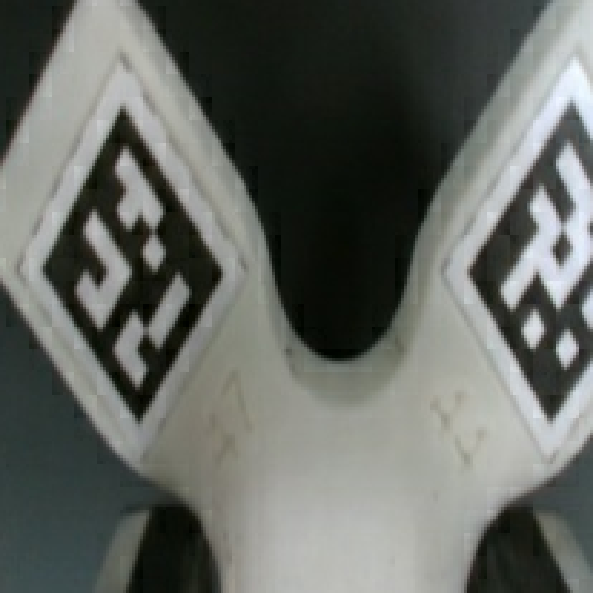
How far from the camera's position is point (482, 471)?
0.07 meters

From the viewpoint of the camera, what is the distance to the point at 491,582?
0.233 ft

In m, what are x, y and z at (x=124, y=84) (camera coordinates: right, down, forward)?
(-0.024, -0.016, 0.063)

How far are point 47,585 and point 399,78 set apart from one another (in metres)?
0.12

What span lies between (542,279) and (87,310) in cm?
7.0

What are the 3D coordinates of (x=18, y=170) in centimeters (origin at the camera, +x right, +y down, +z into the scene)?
(-4.1, -1.1, 6.8)

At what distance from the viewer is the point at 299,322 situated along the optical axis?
10.9 centimetres

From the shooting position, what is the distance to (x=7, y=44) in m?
0.10

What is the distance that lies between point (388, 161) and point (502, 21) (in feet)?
0.10

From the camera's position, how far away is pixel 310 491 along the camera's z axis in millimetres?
73

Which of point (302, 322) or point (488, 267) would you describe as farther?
point (302, 322)

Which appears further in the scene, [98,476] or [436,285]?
[98,476]

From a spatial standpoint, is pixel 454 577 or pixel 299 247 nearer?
pixel 454 577

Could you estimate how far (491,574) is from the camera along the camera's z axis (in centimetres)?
7.1

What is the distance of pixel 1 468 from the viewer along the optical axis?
118mm

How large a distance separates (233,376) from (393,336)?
28mm

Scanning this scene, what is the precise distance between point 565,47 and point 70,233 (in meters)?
0.07

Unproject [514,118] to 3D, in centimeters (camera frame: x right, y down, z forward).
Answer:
(3.2, -1.5, 6.6)

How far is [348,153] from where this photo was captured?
0.340ft

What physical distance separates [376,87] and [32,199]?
6.9 centimetres

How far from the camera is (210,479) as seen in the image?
74 millimetres
